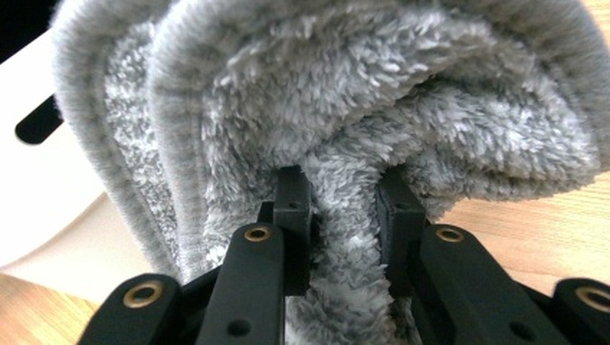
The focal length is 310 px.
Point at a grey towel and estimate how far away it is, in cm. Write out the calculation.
Position in the image: (374, 130)
Opposite edges: (98, 172), (602, 172)
Span in pixels = 602 − 98 = 504 px
True span ≈ 14.2 cm
Distance from the camera = focal length × true span / span in pixels = 310 × 14.2 / 504 = 8.7 cm
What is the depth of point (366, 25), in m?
0.070
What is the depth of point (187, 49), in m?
0.071
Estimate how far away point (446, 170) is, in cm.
9.3
